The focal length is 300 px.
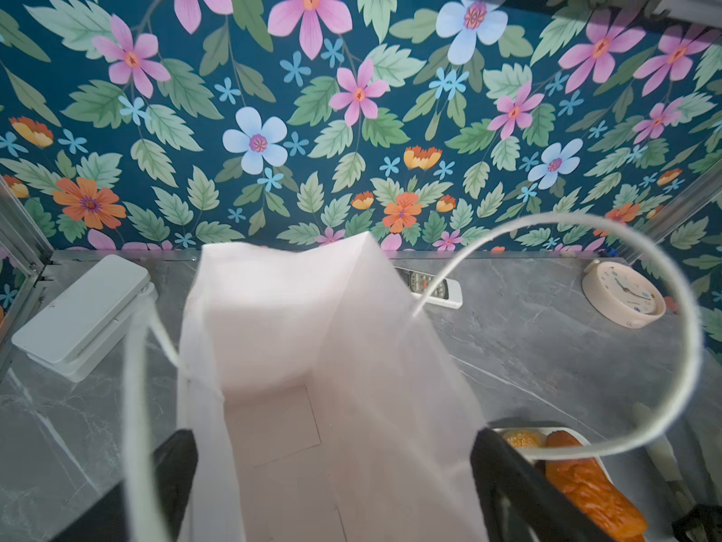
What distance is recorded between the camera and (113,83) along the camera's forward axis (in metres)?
0.319

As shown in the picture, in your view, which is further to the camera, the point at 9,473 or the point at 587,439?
the point at 587,439

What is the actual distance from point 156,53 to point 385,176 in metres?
0.324

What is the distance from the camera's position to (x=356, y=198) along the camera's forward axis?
1.673ft

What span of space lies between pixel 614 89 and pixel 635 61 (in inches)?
1.29

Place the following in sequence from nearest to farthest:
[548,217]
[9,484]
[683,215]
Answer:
[9,484] < [548,217] < [683,215]

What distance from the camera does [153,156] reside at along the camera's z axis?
1.261ft

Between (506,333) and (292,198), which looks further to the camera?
(506,333)

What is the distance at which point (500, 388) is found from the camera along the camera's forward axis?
1.520ft

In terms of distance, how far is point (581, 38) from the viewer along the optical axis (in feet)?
1.354

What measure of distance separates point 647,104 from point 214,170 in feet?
2.170

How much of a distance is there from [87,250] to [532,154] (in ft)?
2.448

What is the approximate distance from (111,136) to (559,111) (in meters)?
0.625

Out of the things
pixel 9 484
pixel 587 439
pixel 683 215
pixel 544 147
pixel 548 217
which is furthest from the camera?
pixel 683 215

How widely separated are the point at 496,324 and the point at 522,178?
24.5 cm

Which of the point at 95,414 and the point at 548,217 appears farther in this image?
the point at 548,217

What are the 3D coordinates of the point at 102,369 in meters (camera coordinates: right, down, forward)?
(-0.321, 0.114, 0.348)

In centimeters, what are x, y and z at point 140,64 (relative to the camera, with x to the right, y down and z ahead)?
(-24.2, -21.1, 31.4)

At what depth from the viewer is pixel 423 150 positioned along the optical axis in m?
0.477

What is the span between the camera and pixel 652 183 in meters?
0.637

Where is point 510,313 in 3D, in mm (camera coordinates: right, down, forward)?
(261, 72, 560)

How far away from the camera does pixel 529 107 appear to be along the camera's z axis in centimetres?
46.7

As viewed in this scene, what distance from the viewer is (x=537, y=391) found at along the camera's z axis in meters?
0.475
